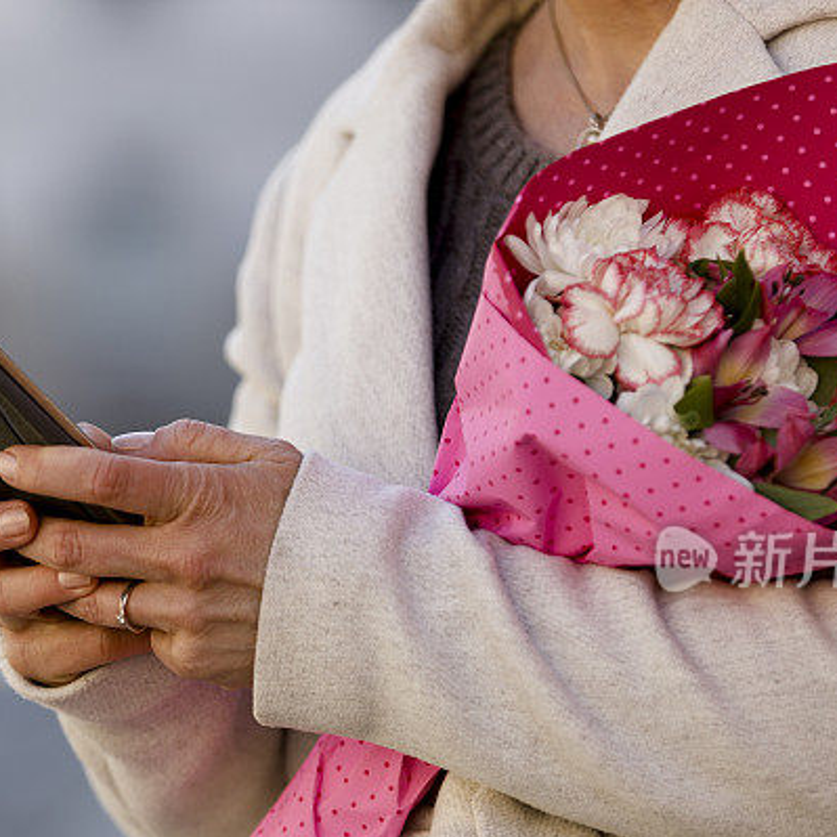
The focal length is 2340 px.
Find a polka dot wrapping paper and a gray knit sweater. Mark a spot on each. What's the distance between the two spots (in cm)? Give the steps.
Polka dot wrapping paper: pixel (611, 470), depth ≈ 86.0 cm
Gray knit sweater: pixel (470, 200), depth ≈ 112.1 cm
Gap in the image plane ≈ 14.3 cm
Depth gap = 112.1 - 86.0 = 26.1 cm
Distance = √(gap in the image plane² + depth gap²) = √(14.3² + 26.1²) = 29.8 cm
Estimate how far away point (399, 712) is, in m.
0.901
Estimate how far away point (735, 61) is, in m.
0.982
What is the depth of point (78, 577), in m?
0.925
